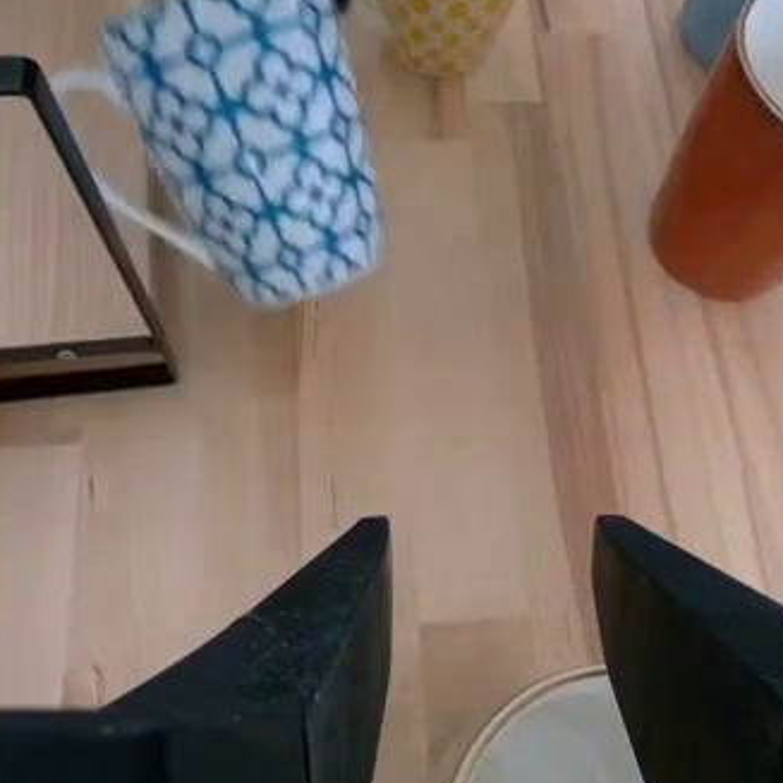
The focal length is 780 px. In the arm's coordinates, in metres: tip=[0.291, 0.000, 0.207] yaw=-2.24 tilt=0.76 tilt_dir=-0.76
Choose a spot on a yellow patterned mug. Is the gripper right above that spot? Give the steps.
Yellow patterned mug: pixel (446, 13)
Spot straight below the gripper: (412, 668)
Gap right in the picture ≈ 0.008 m
Gap up in the picture ≈ 0.288 m
Picture right, in the arm's axes = (cos(yaw), sin(yaw)) = (cos(-2.24), sin(-2.24)) = (-0.620, -0.784)
Picture up, in the arm's axes = (-sin(yaw), cos(yaw)) = (0.784, -0.620)
Move = gap right × picture right + gap up × picture up = 0.008 × (-0.620, -0.784) + 0.288 × (0.784, -0.620) = (0.221, -0.185) m
New position = tip + move = (0.291, 0.000) + (0.221, -0.185) = (0.512, -0.185) m
Distance to move = √(0.221² + (-0.185)²) = 0.288 m
Lined up (within 0.02 m)? 0.288 ≥ 0.02, so no
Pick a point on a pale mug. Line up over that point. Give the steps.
Pale mug: pixel (551, 748)
Spot straight below the gripper: (412, 668)
Gap right in the picture ≈ 0.056 m
Gap up in the picture ≈ -0.030 m
Picture right, in the arm's axes = (cos(yaw), sin(yaw)) = (cos(-2.24), sin(-2.24)) = (-0.620, -0.784)
Picture up, in the arm's axes = (-sin(yaw), cos(yaw)) = (0.784, -0.620)
Move = gap right × picture right + gap up × picture up = 0.056 × (-0.620, -0.784) + (-0.030) × (0.784, -0.620) = (-0.058, -0.025) m
New position = tip + move = (0.291, 0.000) + (-0.058, -0.025) = (0.233, -0.025) m
Distance to move = √((-0.058)² + (-0.025)²) = 0.063 m
Lined up to begin with (within 0.02 m)? 0.063 ≥ 0.02, so no
